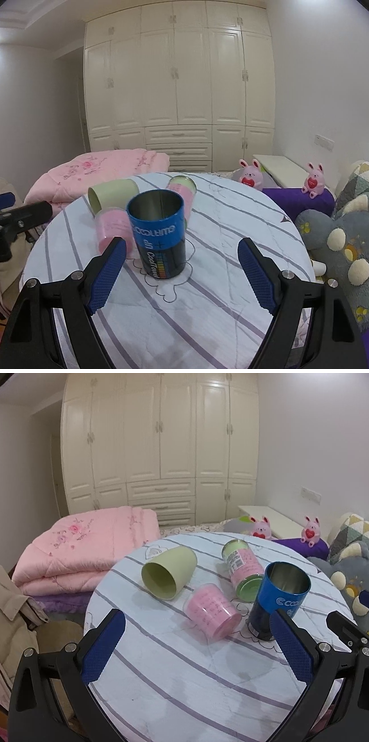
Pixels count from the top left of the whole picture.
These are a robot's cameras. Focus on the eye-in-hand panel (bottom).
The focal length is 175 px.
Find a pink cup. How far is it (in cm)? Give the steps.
Pixel: (212, 611)
Edges: (197, 626), (227, 599)
Size in the image = sqrt((227 - 197)**2 + (626 - 599)**2) = 40 px
True size ~ 5.6 cm
Distance = focal length * true size / size in the image = 175 * 5.6 / 40 = 24.5 cm
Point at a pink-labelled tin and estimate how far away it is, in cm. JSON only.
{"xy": [241, 569], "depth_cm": 29.9}
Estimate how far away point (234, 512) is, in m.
2.132
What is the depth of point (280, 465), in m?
1.425
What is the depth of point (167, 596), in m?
0.315
